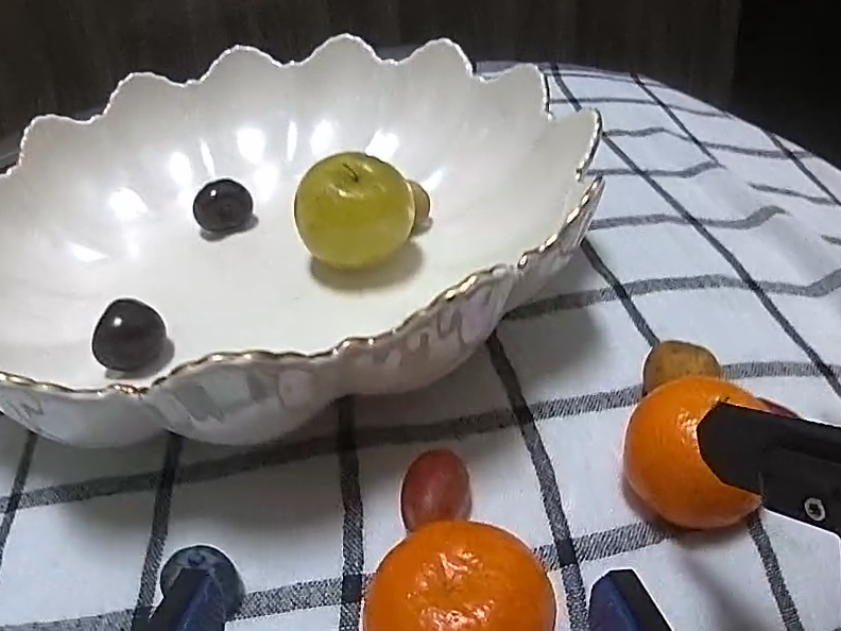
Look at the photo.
Operator: Which is at less depth: the green apple near (350, 198) or the white scalloped bowl near (91, 222)?
Robot: Should be the green apple.
Operator: What depth does the camera see the blueberry near (126, 342) at?
Robot: That's 22.4 cm.
Operator: How wide is the green apple near (350, 198), for grasping purposes?
Robot: The green apple near (350, 198): about 4.7 cm.
